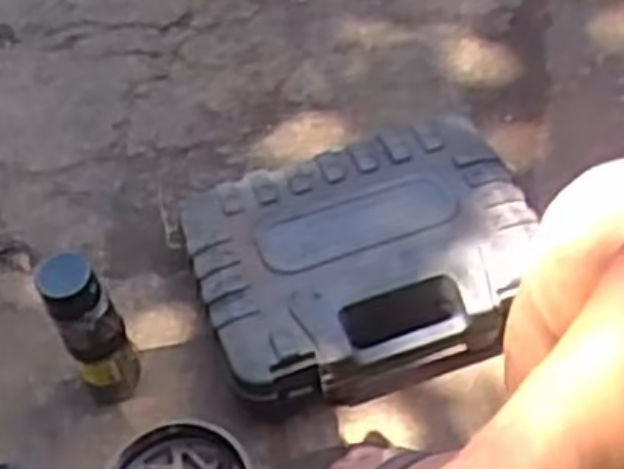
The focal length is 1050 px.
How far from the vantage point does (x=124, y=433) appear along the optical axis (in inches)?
38.94

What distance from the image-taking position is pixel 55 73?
4.265 ft

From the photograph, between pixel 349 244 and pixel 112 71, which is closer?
pixel 349 244

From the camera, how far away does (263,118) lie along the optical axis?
3.975 ft

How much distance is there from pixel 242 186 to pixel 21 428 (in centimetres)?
31.3

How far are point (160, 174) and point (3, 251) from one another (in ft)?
0.62

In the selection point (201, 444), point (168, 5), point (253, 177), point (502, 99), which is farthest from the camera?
point (168, 5)

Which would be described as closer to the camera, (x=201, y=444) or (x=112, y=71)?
(x=201, y=444)

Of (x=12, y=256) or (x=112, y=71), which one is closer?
(x=12, y=256)

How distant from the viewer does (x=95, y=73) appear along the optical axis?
4.218 ft

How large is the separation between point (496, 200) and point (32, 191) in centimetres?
52.1

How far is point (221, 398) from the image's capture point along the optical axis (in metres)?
0.98

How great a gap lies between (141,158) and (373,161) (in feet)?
0.97

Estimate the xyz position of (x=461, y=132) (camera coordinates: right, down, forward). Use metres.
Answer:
(0.157, -0.107, 1.092)

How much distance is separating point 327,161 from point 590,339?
30.41 inches

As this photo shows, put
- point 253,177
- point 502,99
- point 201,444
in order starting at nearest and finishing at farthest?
point 201,444
point 253,177
point 502,99

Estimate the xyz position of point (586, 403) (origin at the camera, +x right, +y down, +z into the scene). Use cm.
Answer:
(7.4, 4.6, 27.9)

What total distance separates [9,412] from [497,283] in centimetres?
47.7

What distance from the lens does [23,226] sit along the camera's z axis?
45.33 inches

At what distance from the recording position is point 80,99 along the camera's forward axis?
1.26m

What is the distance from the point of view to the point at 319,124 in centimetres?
118.9

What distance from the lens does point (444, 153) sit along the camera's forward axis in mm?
1057

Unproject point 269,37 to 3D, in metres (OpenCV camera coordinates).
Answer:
(-0.052, -0.242, 1.294)
